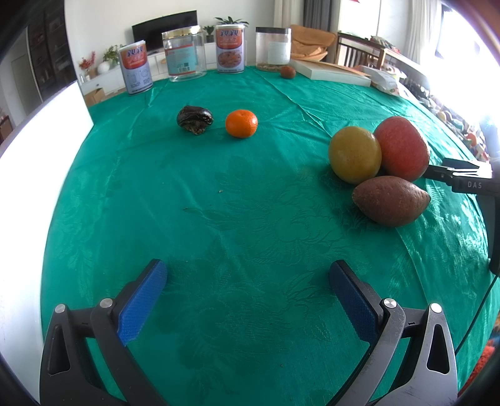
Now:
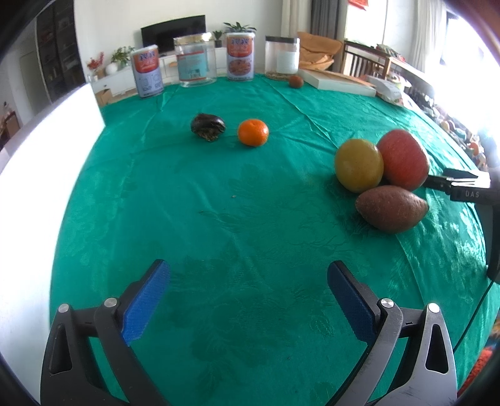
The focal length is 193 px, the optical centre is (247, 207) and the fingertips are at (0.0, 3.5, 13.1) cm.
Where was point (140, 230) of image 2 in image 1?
[124, 230]
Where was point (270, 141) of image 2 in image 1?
[260, 132]
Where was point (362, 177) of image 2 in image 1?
[359, 167]
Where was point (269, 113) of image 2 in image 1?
[259, 104]
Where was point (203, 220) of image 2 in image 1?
[188, 218]
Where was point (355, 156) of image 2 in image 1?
[350, 145]
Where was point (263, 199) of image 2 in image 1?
[252, 193]
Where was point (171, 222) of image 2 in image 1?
[155, 221]
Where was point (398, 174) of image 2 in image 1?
[397, 163]
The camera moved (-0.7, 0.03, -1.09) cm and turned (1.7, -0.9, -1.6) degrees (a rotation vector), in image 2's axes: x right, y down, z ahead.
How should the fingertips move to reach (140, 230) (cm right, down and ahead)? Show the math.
Same point in image 1: (124, 230)
Lens distortion: too large to triangulate
Estimated depth ~ 13.9 cm
Right of the camera ~ -8.7 cm
Down from the camera ~ 1.8 cm
Offset = (right, down, depth) - fingertips = (-8.7, 1.8, 13.9) - (0.0, 3.5, 13.1) = (-8.7, -1.7, 0.8) cm
Is that point where the fingertips would close? no
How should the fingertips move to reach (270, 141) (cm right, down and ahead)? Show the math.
Same point in image 1: (260, 132)
Lens distortion: small
Corrected for the turn = (260, 132) rotated by (-1.7, 0.9, 1.6) degrees = (265, 139)
Shift in x = 265 - 270 = -5 px, too small to triangulate
Estimated depth ~ 21.2 cm
Right of the camera ~ 2.7 cm
Down from the camera ~ -7.6 cm
Offset = (right, down, depth) - fingertips = (2.7, -7.6, 21.2) - (0.0, 3.5, 13.1) = (2.7, -11.1, 8.1) cm
Is that point where the fingertips would close? no
